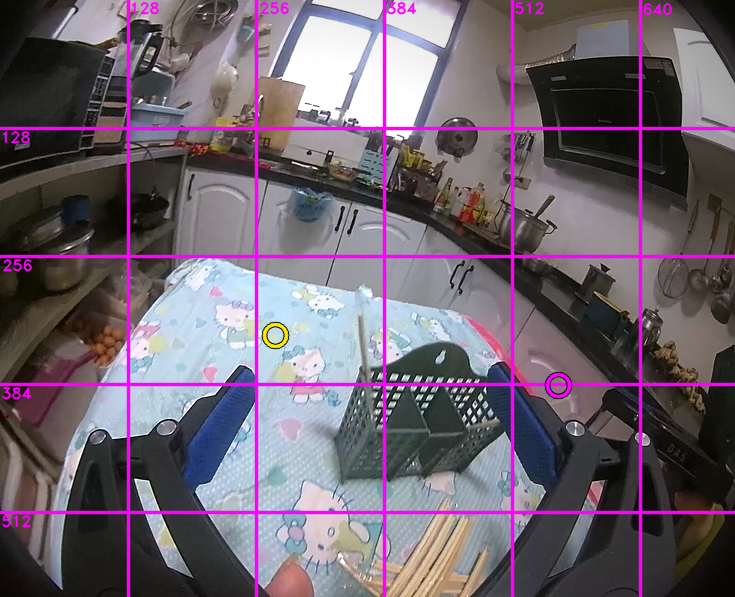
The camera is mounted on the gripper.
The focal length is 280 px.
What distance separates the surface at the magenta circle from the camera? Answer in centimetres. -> 57.1 centimeters.
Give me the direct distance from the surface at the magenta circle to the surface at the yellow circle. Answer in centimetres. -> 67.2 centimeters.
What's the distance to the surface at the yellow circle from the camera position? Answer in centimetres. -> 45.9 centimeters.
